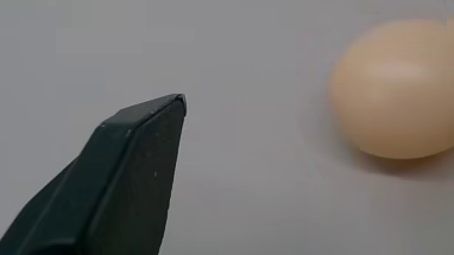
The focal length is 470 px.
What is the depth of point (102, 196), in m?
0.063
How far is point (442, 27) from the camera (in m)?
0.118
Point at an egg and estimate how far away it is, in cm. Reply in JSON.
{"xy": [412, 89], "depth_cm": 11.1}
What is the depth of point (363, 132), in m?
0.119
